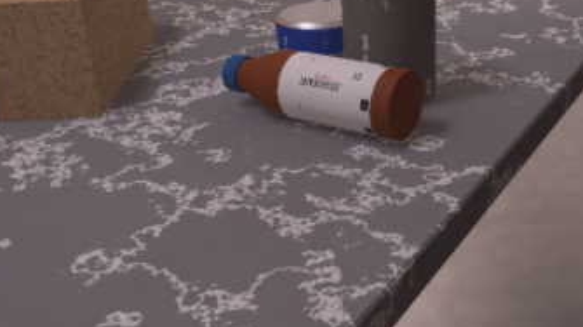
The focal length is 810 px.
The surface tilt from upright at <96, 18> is 0 degrees.
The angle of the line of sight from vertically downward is 64 degrees.
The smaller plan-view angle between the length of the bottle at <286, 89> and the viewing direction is 51 degrees.
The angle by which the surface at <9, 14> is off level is 90 degrees.
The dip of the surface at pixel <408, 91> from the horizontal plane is 90 degrees.
